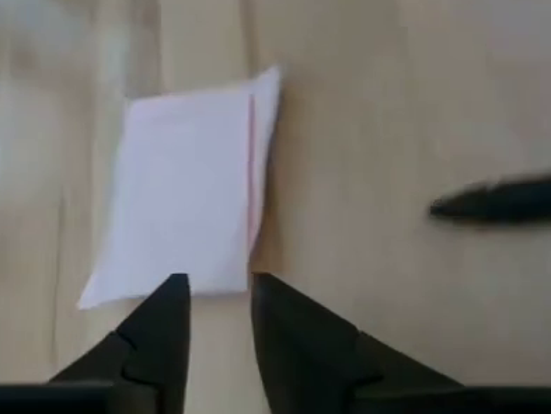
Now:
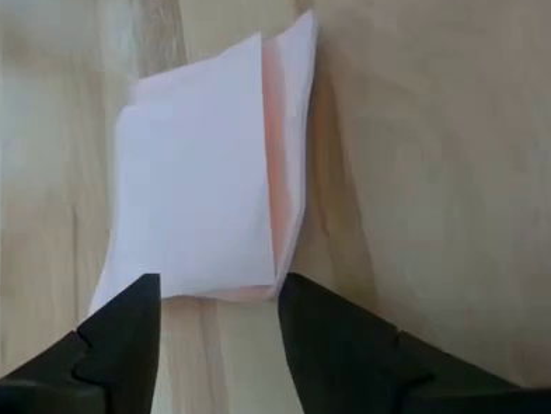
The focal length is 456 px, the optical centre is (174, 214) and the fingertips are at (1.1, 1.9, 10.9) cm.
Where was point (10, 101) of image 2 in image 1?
[14, 109]
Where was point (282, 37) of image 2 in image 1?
[256, 86]
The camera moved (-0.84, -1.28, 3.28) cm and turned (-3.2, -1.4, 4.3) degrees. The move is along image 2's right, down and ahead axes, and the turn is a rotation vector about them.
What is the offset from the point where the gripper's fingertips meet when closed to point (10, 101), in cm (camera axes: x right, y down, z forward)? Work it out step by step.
Same point in image 1: (14, 109)
Lens distortion: small
Without the rotation = (14, 109) rotated by (3.2, 1.4, -4.3) degrees = (16, 95)
Disparity in x = 16 - 10 = 6 px, too small to triangulate
Estimated depth ≈ 24.8 cm
Right of the camera = (x - centre x) * depth / focal length = (10 - 174) * 24.8 / 456 = -8.9 cm
Down from the camera = (y - centre y) * depth / focal length = (101 - 214) * 24.8 / 456 = -6.1 cm
Offset = (right, down, depth) - fingertips = (-8.9, -6.1, 24.8) - (1.1, 1.9, 10.9) = (-10.0, -8.0, 13.9) cm
Would the fingertips close on that exact spot? no
